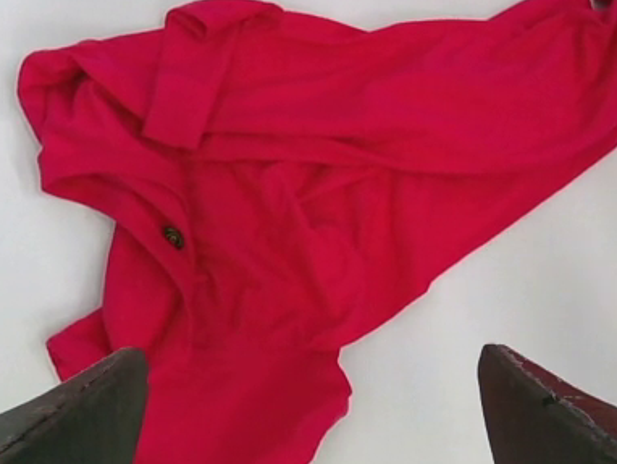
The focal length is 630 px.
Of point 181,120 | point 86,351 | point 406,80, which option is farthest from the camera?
point 406,80

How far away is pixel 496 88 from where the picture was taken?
52.4 cm

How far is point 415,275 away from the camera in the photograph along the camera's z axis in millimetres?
486

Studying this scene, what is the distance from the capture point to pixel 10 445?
8.6cm

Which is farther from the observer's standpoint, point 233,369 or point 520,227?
point 520,227

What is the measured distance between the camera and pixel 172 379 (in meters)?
0.45

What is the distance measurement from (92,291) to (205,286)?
0.273ft

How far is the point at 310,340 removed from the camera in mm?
468

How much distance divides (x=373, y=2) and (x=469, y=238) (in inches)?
8.52

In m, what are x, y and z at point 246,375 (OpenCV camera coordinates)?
(-0.046, 0.107, 0.461)

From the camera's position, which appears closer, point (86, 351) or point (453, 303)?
point (86, 351)

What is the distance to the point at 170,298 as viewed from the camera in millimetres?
455

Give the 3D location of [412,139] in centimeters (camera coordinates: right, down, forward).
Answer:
(8.1, -7.1, 49.6)

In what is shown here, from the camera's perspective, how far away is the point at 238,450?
443mm

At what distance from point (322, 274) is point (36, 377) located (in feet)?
0.72

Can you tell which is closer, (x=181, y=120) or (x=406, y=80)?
(x=181, y=120)

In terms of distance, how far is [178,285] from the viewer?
44.8 cm

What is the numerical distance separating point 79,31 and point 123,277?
20.4 centimetres

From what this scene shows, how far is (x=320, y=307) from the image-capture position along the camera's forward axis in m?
0.47

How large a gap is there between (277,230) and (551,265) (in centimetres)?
22.8

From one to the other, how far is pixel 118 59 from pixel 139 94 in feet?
0.12

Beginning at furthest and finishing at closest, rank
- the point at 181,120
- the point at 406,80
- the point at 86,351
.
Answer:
1. the point at 406,80
2. the point at 181,120
3. the point at 86,351

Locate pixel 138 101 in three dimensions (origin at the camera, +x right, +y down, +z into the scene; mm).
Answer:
(-124, -95, 471)
